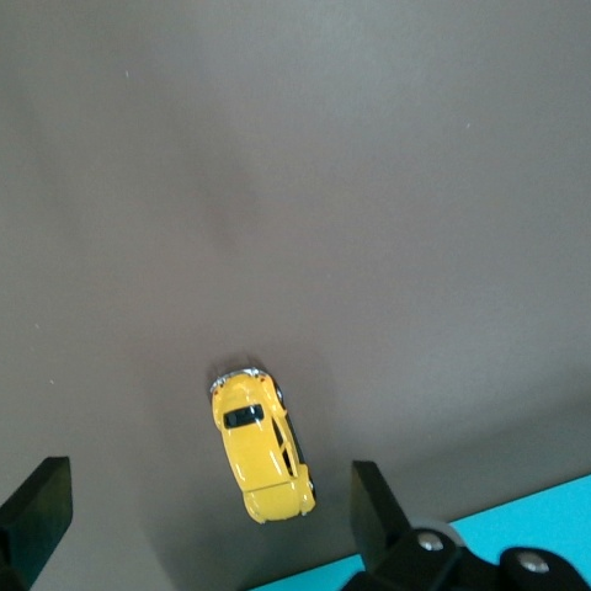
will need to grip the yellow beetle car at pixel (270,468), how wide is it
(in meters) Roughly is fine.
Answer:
0.05 m
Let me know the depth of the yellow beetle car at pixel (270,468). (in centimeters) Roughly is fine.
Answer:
30 cm
